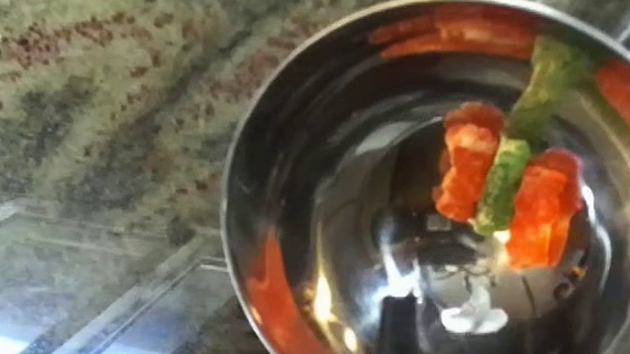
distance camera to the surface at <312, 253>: 8.7 in.
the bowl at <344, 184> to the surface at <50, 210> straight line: 5.5 in.
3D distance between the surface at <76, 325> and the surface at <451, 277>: 6.7 in.
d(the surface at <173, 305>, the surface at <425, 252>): 4.7 in.
